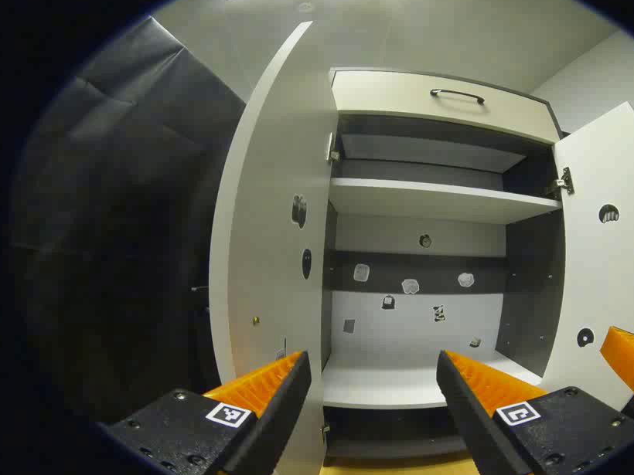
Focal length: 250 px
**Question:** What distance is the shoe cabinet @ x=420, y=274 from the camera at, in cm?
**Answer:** 54.2 centimeters.

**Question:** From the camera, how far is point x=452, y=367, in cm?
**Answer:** 10.3 centimeters.

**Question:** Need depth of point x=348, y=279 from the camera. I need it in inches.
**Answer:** 22.6 inches.

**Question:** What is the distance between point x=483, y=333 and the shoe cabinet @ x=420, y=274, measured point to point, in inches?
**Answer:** 10.4 inches.

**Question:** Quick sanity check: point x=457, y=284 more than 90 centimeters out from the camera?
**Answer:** Nope.

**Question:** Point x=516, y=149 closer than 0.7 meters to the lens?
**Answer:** Yep.

